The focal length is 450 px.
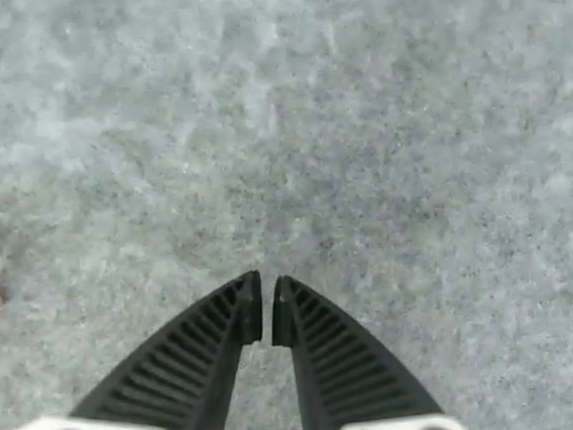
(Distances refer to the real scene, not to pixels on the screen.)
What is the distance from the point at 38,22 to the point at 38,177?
5.3cm

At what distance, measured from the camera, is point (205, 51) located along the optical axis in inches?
6.28

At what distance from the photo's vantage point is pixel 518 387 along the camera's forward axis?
0.537ft

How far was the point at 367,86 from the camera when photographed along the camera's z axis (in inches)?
6.43

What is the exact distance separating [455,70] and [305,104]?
57mm

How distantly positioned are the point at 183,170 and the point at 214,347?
7.6cm

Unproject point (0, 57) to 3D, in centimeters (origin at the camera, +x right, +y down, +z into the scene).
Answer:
(-9.7, -5.4, 15.5)

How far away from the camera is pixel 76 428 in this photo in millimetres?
74

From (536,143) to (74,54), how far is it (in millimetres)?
169

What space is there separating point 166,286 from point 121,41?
86 mm

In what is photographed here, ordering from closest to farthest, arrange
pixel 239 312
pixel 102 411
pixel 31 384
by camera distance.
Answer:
pixel 102 411
pixel 239 312
pixel 31 384

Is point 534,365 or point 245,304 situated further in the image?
point 534,365

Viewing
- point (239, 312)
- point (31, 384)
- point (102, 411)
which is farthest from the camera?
point (31, 384)

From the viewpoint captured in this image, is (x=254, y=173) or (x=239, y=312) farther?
(x=254, y=173)

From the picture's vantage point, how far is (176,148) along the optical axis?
158 mm

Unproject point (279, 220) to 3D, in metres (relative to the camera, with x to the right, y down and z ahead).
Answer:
(-0.003, 0.002, 0.160)

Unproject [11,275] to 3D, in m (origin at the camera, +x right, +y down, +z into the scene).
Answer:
(-0.092, 0.020, 0.153)

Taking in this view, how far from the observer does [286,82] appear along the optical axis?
161 mm

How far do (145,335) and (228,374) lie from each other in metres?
0.062

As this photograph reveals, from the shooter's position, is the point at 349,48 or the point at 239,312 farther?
the point at 349,48

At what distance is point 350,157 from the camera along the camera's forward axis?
16.2 centimetres

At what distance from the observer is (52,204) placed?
0.155 meters

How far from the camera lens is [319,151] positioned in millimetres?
161
